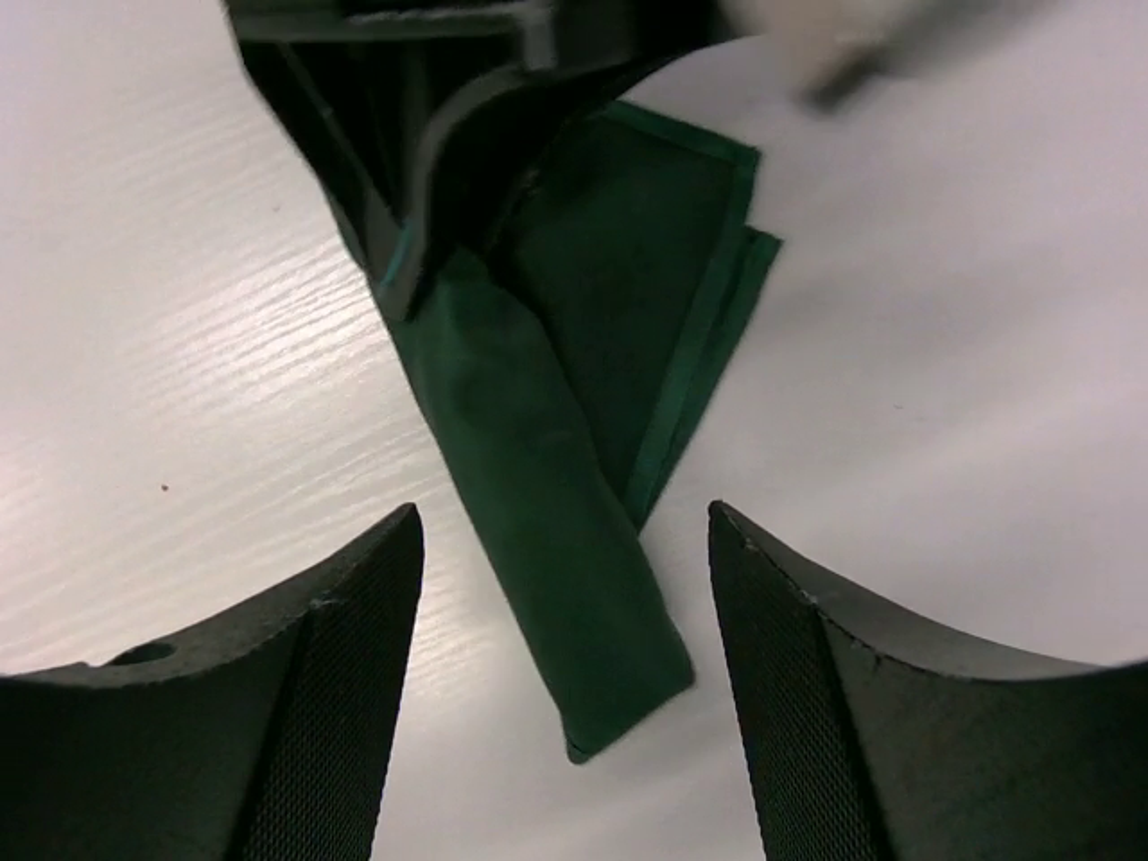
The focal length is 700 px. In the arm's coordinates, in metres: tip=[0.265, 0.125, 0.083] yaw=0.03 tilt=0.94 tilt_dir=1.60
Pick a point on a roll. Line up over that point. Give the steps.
Roll: at (558, 556)
Going straight down, the gripper lands at: (563, 519)
Error right in the picture ≈ -0.001 m
Error up in the picture ≈ -0.010 m
Picture right, in the arm's axes = (cos(yaw), sin(yaw)) = (cos(0.03), sin(0.03)) = (1.000, 0.030)
Picture up, in the arm's axes = (-sin(yaw), cos(yaw)) = (-0.030, 1.000)
Move = error right × picture right + error up × picture up = -0.001 × (1.000, 0.030) + (-0.010) × (-0.030, 1.000) = (-0.001, -0.010) m
Goal = tip + move = (0.265, 0.125) + (-0.001, -0.010) = (0.264, 0.115) m
Length of the move = √((-0.001)² + (-0.010)²) = 0.010 m
Lined up already (within 0.02 m)? 0.010 < 0.02, so yes
